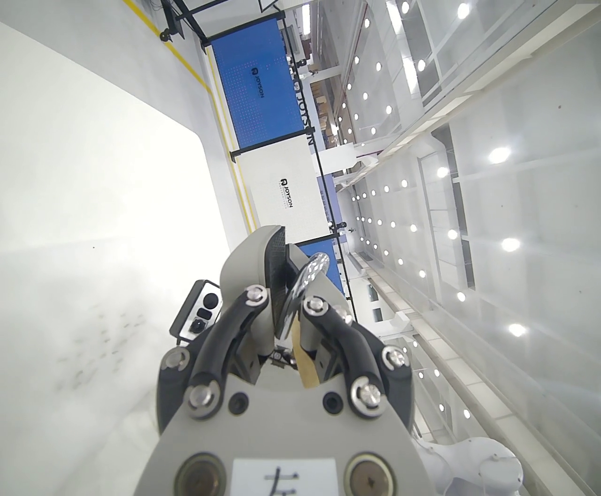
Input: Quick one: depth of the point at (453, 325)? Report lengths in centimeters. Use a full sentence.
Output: The point at (453, 325) appears at a camera distance of 822.3 cm.
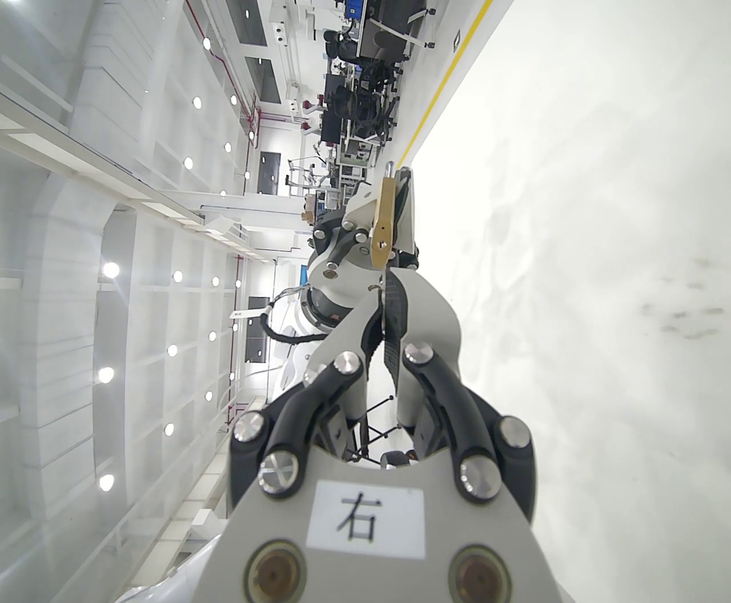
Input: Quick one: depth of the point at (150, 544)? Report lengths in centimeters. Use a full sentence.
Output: The point at (150, 544) appears at a camera distance of 340.5 cm.
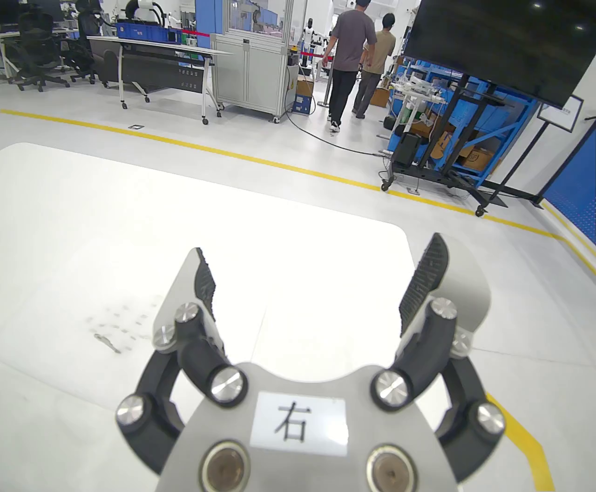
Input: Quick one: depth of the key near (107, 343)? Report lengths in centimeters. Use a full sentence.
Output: The key near (107, 343) appears at a camera distance of 24.6 cm.
